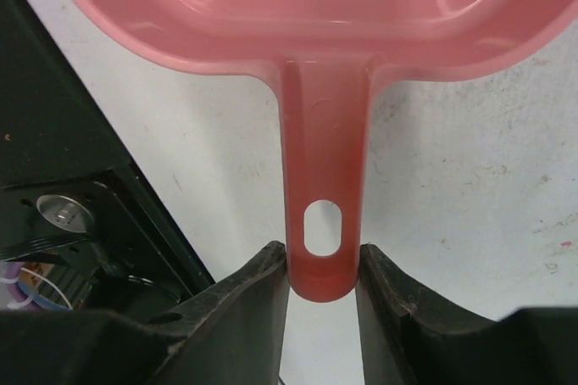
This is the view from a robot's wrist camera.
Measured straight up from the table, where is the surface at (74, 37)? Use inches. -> 0.0in
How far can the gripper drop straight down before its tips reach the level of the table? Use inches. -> 1.7in
